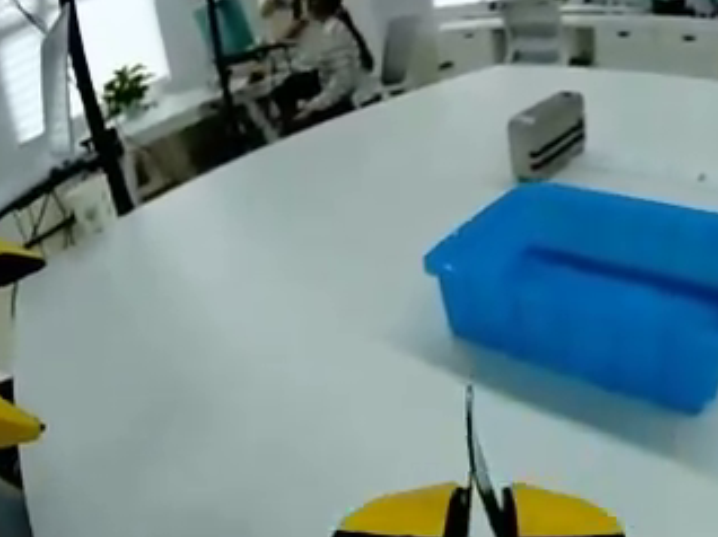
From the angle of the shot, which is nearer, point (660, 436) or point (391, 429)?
point (660, 436)

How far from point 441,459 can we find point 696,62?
8.617 ft

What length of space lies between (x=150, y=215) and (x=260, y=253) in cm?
31.3

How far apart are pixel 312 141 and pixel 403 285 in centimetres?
50.0

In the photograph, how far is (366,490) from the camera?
203 mm

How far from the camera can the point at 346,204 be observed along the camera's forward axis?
49.8 cm

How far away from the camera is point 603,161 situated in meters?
0.449

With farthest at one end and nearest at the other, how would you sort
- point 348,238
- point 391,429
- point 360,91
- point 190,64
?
point 190,64 → point 360,91 → point 348,238 → point 391,429

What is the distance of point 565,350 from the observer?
21.9cm

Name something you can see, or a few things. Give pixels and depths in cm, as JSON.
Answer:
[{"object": "container", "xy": [597, 283], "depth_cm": 27.9}]

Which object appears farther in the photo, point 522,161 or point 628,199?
point 522,161

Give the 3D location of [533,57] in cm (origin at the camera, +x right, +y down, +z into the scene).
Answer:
(106.2, -136.5, 269.3)

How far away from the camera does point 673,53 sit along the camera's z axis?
1.938m

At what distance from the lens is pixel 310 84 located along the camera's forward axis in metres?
2.318

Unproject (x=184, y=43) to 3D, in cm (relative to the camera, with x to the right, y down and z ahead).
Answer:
(-183.2, -212.1, 411.4)

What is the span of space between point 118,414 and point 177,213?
38.8 cm

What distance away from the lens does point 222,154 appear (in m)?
2.664

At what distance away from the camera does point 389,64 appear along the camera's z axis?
2483mm
